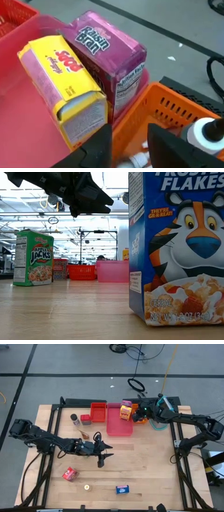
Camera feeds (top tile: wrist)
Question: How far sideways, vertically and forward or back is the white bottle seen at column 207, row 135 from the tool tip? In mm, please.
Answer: Estimate: 61 mm right, 18 mm down and 24 mm forward.

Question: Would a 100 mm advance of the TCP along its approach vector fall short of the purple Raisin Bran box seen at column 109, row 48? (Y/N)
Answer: N.

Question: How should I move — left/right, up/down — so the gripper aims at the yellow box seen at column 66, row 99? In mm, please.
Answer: Just 39 mm left and 14 mm up.

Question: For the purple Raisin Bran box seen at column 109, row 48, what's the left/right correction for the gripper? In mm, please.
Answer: Close to 12 mm left.

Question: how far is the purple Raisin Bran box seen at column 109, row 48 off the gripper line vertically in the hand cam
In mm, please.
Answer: Looks like 41 mm up.

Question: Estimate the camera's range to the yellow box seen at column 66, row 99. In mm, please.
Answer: Estimated at 120 mm.

